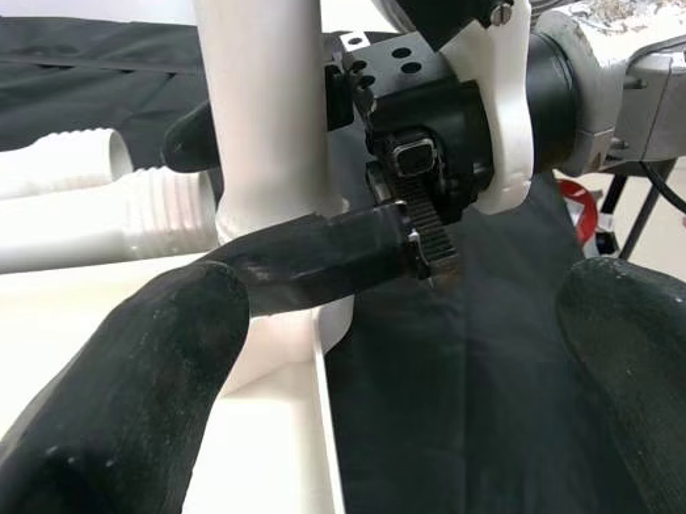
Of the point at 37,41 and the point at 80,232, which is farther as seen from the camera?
the point at 37,41

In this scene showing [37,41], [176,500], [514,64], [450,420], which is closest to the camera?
[176,500]

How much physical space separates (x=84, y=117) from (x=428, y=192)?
298mm

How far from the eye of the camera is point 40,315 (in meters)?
0.201

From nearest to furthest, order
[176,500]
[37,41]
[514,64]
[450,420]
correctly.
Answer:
[176,500], [514,64], [450,420], [37,41]

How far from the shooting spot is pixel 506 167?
0.160 metres

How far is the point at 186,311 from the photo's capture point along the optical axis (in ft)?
0.257

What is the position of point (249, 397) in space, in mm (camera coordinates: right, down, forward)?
(-34, 52, 197)

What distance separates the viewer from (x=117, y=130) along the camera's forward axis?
1.177ft

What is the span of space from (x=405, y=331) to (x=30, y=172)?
187 mm

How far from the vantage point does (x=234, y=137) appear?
0.177m

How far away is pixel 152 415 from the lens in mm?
64

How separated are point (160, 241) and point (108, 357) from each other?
0.171 m

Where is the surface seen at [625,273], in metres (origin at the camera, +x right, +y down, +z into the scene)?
(0.047, 0.003, 0.086)

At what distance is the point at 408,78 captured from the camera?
165 millimetres

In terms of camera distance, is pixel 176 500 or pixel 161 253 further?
pixel 161 253

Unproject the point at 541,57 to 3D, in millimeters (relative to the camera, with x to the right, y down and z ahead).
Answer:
(66, -67, 175)

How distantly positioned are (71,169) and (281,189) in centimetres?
12.6

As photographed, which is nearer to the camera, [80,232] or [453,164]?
[453,164]

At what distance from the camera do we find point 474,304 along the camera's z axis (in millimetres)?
242

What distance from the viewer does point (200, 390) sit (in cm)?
7.7

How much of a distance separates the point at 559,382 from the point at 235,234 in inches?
5.46

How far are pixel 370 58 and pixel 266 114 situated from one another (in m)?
0.039
